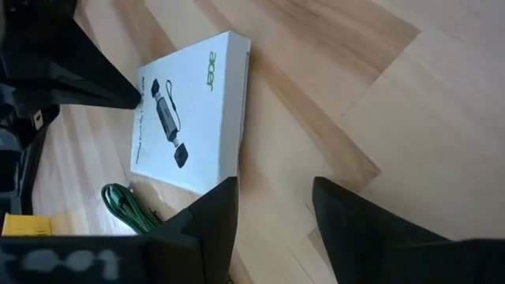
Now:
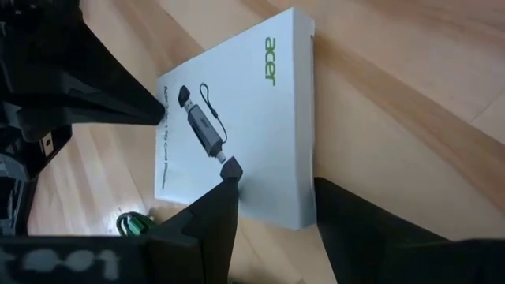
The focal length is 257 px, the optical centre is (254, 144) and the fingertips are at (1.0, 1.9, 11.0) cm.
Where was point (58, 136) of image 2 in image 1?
[47, 113]
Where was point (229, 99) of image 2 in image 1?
[186, 94]
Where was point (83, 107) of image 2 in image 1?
[70, 91]
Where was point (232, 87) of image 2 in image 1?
[189, 85]
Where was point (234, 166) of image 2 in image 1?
[183, 151]
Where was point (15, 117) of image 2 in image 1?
[10, 96]
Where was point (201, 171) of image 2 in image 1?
[163, 152]
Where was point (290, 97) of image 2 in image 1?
[220, 102]
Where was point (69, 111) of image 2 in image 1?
[58, 94]
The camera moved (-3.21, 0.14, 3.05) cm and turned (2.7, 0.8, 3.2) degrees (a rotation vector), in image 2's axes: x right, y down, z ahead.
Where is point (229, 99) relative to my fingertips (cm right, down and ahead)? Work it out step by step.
Same point in image 1: (186, 94)
Lens distortion: small
With the camera's turn undone = (186, 94) rotated by (-2.7, -0.8, -3.2) degrees = (180, 110)
Shift in x = 180 - 229 = -49 px
Pixels from centre = 180 - 254 = -74 px
Depth = (focal length × move right - pixels from centre × move ahead) / shift = (257 × (-3.21) - (-74) × 3.05) / (-49) = (-824.97 - (-225.7)) / (-49) = -599.27 / (-49) = 12.2 cm
Right of the camera = (x - centre x) × depth / focal length = (229 - 254) × 12.2 / 257 = -1.2 cm
Down from the camera = (y - centre y) × depth / focal length = (99 - 144) × 12.2 / 257 = -2.1 cm
From the fingertips = (right, down, depth) - fingertips = (-1.2, -2.1, 12.2) - (1.0, 1.9, 11.0) = (-2.2, -4.0, 1.2) cm
Between the fingers? no
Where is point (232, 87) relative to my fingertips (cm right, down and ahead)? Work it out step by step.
Same point in image 1: (189, 85)
Lens distortion: small
With the camera's turn undone = (189, 85) rotated by (-2.7, -0.8, -3.2) degrees = (183, 101)
Shift in x = 183 - 232 = -49 px
Pixels from centre = 183 - 254 = -71 px
Depth = (focal length × move right - pixels from centre × move ahead) / shift = (257 × (-3.21) - (-71) × 3.05) / (-49) = (-824.97 - (-216.55)) / (-49) = -608.42 / (-49) = 12.4 cm
Right of the camera = (x - centre x) × depth / focal length = (232 - 254) × 12.4 / 257 = -1.1 cm
Down from the camera = (y - centre y) × depth / focal length = (87 - 144) × 12.4 / 257 = -2.8 cm
From the fingertips = (right, down, depth) - fingertips = (-1.1, -2.8, 12.4) - (1.0, 1.9, 11.0) = (-2.1, -4.7, 1.4) cm
Between the fingers? no
